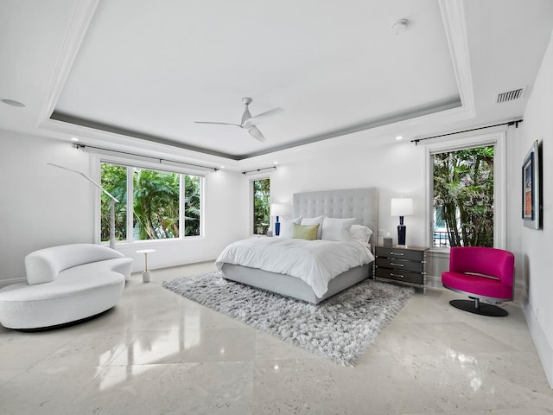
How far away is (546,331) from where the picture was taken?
199 centimetres

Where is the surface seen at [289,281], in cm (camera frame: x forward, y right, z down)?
(334, 17, 96)

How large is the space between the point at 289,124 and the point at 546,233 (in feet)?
10.7

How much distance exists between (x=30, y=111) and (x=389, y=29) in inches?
157

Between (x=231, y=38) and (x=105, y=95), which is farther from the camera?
(x=105, y=95)

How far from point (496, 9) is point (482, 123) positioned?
2410 millimetres

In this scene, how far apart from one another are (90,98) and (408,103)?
4076 millimetres

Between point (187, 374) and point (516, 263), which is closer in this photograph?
point (187, 374)

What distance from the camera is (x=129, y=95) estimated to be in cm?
315

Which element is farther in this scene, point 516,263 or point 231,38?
point 516,263

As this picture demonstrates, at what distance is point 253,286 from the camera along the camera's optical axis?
3.87m

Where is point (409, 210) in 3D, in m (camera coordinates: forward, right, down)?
(3.99, 2.07, 0.05)

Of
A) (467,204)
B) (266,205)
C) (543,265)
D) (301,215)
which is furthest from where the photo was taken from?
(266,205)

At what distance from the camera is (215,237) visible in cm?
648

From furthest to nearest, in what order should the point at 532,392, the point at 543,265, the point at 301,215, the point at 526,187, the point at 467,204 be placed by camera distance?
the point at 301,215, the point at 467,204, the point at 526,187, the point at 543,265, the point at 532,392

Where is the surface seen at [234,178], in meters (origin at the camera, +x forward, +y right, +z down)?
(6.96, -1.13, -0.78)

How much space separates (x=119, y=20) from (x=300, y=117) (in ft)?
8.08

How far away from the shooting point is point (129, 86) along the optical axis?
2.94m

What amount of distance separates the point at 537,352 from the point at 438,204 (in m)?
2.43

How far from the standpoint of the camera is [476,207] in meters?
3.87

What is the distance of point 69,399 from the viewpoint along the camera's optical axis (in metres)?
1.65

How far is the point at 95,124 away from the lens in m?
4.06

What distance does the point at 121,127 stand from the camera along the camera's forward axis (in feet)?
14.0
